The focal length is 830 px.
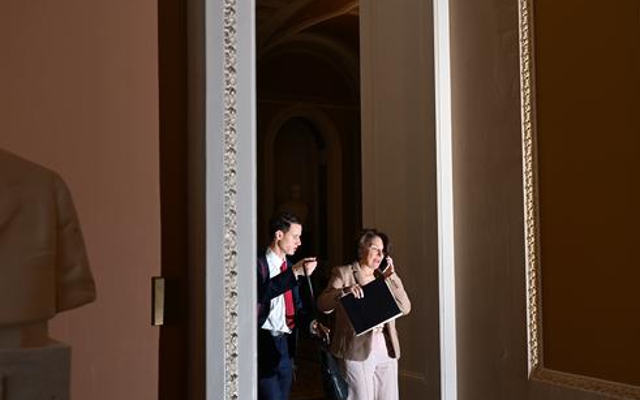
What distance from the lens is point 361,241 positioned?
15.6ft

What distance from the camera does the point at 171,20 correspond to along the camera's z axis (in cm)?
254

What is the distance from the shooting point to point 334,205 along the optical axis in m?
13.9

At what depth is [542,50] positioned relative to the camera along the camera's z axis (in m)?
5.05

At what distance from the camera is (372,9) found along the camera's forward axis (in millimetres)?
6168

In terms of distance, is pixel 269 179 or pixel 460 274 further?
pixel 269 179

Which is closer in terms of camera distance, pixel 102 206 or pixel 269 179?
pixel 102 206

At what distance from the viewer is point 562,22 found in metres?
4.94

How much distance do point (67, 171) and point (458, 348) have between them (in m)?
3.78

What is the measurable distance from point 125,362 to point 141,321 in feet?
0.42

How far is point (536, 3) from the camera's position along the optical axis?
5.10 m

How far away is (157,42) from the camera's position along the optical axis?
98.5 inches

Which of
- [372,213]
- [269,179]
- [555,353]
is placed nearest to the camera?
[555,353]

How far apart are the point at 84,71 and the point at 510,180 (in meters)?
3.41

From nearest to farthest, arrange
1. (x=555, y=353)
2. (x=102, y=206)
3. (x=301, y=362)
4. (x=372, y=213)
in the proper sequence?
(x=102, y=206)
(x=555, y=353)
(x=372, y=213)
(x=301, y=362)

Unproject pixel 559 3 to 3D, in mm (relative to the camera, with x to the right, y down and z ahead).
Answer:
(1394, -1154, 4964)

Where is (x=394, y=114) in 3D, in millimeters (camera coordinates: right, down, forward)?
(522, -613, 5937)

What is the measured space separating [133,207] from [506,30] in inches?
136

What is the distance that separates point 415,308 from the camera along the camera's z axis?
225 inches

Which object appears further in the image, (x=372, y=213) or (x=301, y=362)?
(x=301, y=362)

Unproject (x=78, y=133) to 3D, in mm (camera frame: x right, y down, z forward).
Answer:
(-700, -193, 2340)

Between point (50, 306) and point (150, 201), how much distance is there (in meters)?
0.79

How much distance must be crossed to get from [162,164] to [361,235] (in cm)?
244
